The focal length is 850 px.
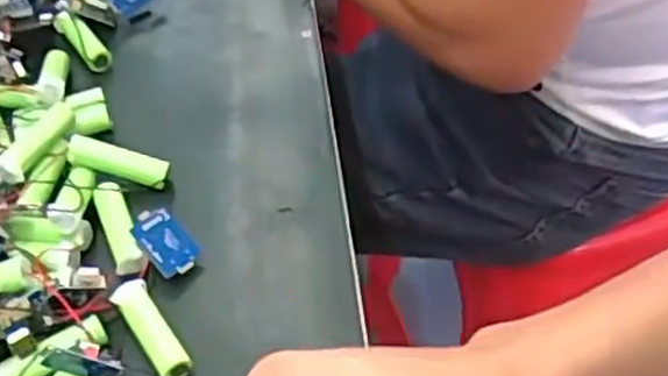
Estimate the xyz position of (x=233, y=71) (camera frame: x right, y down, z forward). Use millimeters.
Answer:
(-58, -67, 493)

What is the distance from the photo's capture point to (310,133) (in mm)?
450

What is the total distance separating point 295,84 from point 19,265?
0.187 metres

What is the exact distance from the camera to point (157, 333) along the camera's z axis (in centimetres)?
36.1

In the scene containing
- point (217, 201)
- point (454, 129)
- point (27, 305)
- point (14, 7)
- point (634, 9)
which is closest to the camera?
point (27, 305)

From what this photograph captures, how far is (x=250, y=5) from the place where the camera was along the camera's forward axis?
527mm

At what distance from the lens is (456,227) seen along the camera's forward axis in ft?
2.294

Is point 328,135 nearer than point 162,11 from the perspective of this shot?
Yes

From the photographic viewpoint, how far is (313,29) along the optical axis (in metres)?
0.509

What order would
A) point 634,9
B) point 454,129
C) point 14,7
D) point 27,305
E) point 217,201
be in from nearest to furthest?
point 27,305 → point 217,201 → point 14,7 → point 634,9 → point 454,129

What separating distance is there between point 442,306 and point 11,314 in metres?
0.835

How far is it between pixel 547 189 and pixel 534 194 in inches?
0.43

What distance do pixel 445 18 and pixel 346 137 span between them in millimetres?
239

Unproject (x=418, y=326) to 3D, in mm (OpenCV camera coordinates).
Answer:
(113, 185, 1140)

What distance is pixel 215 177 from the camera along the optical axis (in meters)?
0.428

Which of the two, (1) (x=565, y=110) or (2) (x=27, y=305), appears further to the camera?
(1) (x=565, y=110)

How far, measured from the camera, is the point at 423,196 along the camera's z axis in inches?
26.96

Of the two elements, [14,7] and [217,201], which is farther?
[14,7]

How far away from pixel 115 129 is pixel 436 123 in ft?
0.915

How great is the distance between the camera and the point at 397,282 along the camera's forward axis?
1.118 m

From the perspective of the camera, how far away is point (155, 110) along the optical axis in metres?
0.469

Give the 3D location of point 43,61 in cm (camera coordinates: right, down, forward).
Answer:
(-17.0, -7.4, 49.5)

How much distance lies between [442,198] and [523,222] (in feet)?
0.230
